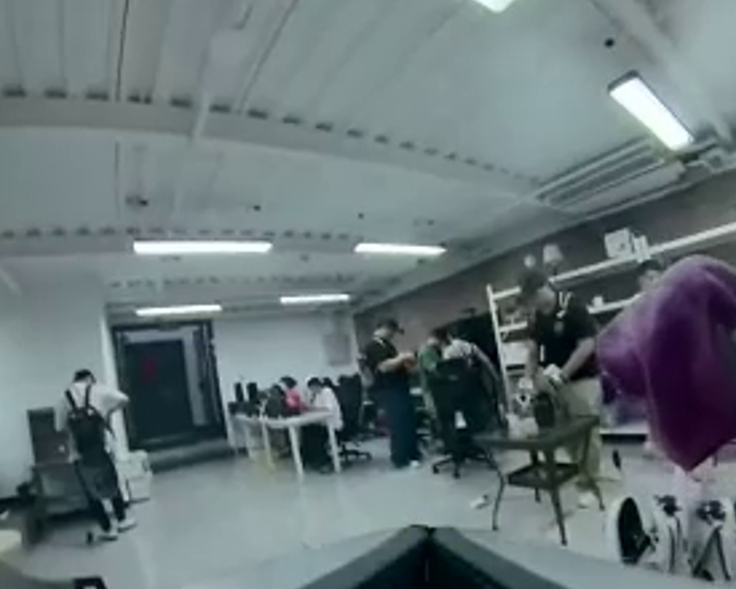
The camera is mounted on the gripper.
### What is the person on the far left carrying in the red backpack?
The backpack on the person at the far left is black, not red, and its contents can't be seen.

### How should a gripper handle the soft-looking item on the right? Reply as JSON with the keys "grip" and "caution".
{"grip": "pinch a fold gently and lift slowly", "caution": "keep loose parts from catching on nearby equipment"}

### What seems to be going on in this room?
People working in a workshop or lab

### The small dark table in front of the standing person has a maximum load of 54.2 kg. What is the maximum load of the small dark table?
The small dark table has a maximum load of 54.2 kg.

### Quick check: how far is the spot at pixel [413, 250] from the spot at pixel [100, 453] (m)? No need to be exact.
Just about 3.9 metres.

